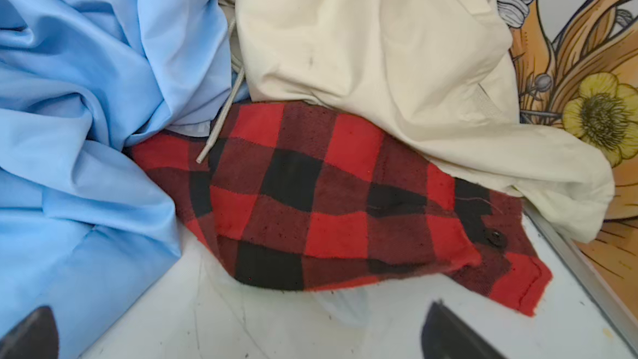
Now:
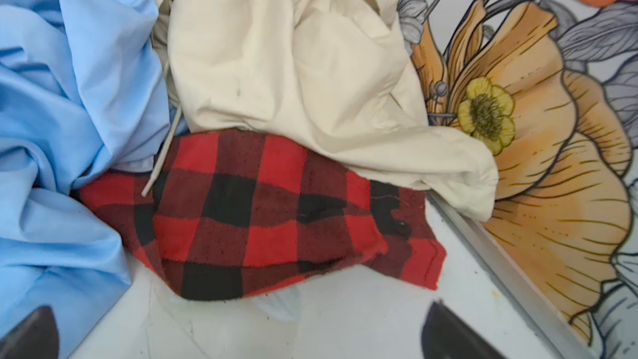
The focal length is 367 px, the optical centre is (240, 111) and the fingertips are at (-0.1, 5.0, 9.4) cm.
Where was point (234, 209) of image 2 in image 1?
[295, 190]
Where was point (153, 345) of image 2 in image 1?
[201, 327]
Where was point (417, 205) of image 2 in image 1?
[513, 213]
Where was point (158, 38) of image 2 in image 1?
out of view
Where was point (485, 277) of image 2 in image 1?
[593, 310]
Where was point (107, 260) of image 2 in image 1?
[158, 227]
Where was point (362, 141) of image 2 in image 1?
[448, 132]
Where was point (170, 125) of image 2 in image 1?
[231, 90]
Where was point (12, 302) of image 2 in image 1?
[57, 258]
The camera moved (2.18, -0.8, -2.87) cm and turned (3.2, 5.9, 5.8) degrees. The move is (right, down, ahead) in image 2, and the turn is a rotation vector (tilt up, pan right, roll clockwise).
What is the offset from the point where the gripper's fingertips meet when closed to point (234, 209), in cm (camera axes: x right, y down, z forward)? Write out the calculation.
Match in image 1: (295, 190)
Lens distortion: small
Corrected for the turn = (295, 190) rotated by (-3.2, -5.9, -5.8) degrees = (266, 207)
Parallax in x = 266 − 234 = 32 px
Pixels from centre = 266 − 240 = 26 px
Depth = (focal length × move right − pixels from centre × move ahead) ÷ parallax = (367 × 2.18 − 26 × (-2.87)) ÷ 32 = (800.06 − (-74.62)) ÷ 32 = 874.68 ÷ 32 = 27.3 cm
Right of the camera ≈ -0.4 cm
Down from the camera ≈ 6.7 cm
Offset = (right, down, depth) − fingertips = (-0.4, 6.7, 27.3) − (-0.1, 5.0, 9.4) = (-0.3, 1.7, 17.9) cm
Would closing now pinch that exact spot? no
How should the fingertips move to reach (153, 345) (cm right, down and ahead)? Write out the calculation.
Match in image 1: (201, 327)
Lens distortion: small
Corrected for the turn = (201, 327) rotated by (-3.2, -5.9, -5.8) degrees = (185, 364)
Parallax in x = 185 − 153 = 32 px
Pixels from centre = 185 − 240 = -55 px
Depth = (focal length × move right − pixels from centre × move ahead) ÷ parallax = (367 × 2.18 − (-55) × (-2.87)) ÷ 32 = (800.06 − 157.85) ÷ 32 = 642.21 ÷ 32 = 20.1 cm
Right of the camera ≈ -4.7 cm
Down from the camera ≈ 11.9 cm
Offset = (right, down, depth) − fingertips = (-4.7, 11.9, 20.1) − (-0.1, 5.0, 9.4) = (-4.6, 6.9, 10.7) cm
Would closing now pinch that exact spot? no
